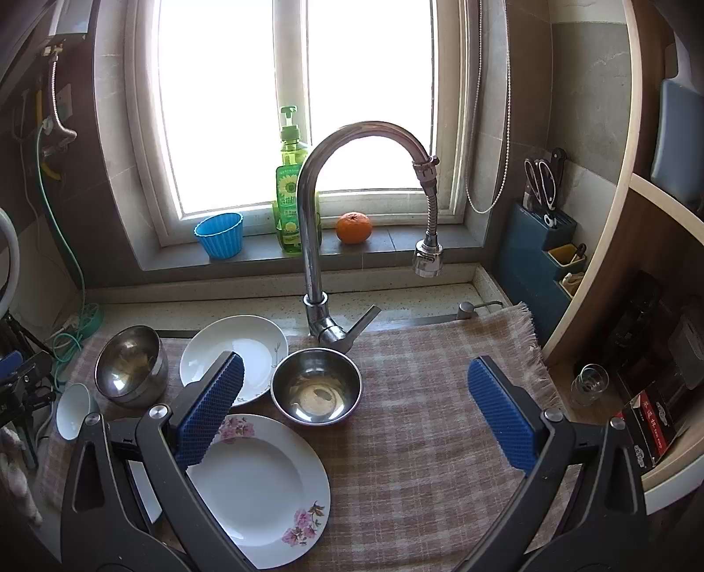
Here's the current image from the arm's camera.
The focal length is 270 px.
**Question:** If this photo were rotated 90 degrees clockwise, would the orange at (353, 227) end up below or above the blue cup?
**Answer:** Below

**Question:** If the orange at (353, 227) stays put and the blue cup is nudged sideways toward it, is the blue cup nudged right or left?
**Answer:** Right

